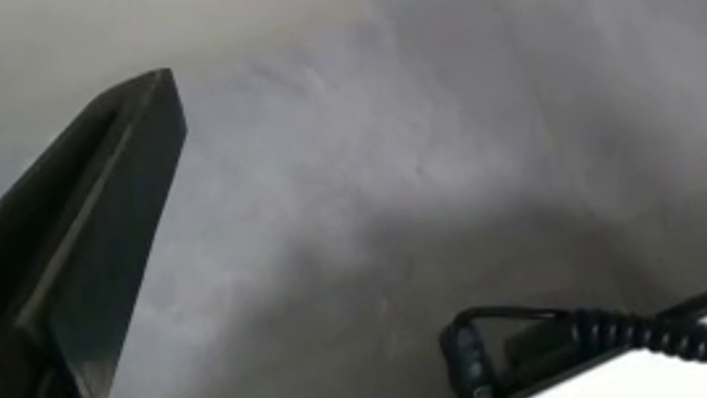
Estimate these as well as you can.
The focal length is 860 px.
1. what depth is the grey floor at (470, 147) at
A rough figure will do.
74cm
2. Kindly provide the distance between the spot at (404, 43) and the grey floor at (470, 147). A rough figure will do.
11cm
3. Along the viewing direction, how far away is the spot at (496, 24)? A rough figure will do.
75cm
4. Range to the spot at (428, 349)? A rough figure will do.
73cm
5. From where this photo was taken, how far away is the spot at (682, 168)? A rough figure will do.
74cm
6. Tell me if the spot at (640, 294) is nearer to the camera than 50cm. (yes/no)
No
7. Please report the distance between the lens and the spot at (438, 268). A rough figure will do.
74cm
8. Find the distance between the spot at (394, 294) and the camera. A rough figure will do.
73cm
